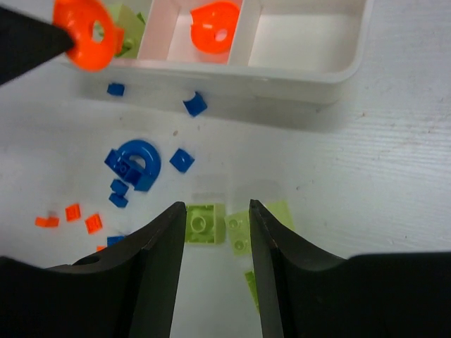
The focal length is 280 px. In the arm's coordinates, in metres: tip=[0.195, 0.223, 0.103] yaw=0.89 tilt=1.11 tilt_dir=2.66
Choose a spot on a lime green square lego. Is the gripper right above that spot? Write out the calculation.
Lime green square lego: pixel (206, 227)
Where the gripper would land: (259, 213)
Gap right in the image ≈ -0.037 m
Gap up in the image ≈ -0.011 m
Image right, in the arm's axes = (cos(yaw), sin(yaw)) = (cos(0.89), sin(0.89)) = (0.629, 0.777)
Image up, in the arm's axes = (-sin(yaw), cos(yaw)) = (-0.777, 0.629)
Move = gap right · image right + gap up · image up = -0.037 · (0.629, 0.777) + (-0.011) · (-0.777, 0.629) = (-0.015, -0.036) m
New position = tip + move = (0.195, 0.223) + (-0.015, -0.036) = (0.180, 0.187) m
Length of the move = √((-0.015)² + (-0.036)²) = 0.039 m
Lined up (within 0.02 m)? 0.039 ≥ 0.02, so no
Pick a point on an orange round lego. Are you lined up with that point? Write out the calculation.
Orange round lego: pixel (215, 20)
Where the gripper would land: (259, 213)
Gap right in the image ≈ -0.024 m
Gap up in the image ≈ 0.163 m
Image right, in the arm's axes = (cos(yaw), sin(yaw)) = (cos(0.89), sin(0.89)) = (0.629, 0.777)
Image up, in the arm's axes = (-sin(yaw), cos(yaw)) = (-0.777, 0.629)
Move = gap right · image right + gap up · image up = -0.024 · (0.629, 0.777) + 0.163 · (-0.777, 0.629) = (-0.142, 0.084) m
New position = tip + move = (0.195, 0.223) + (-0.142, 0.084) = (0.053, 0.307) m
Length of the move = √((-0.142)² + 0.084²) = 0.165 m
Lined up (within 0.02 m)? 0.165 ≥ 0.02, so no
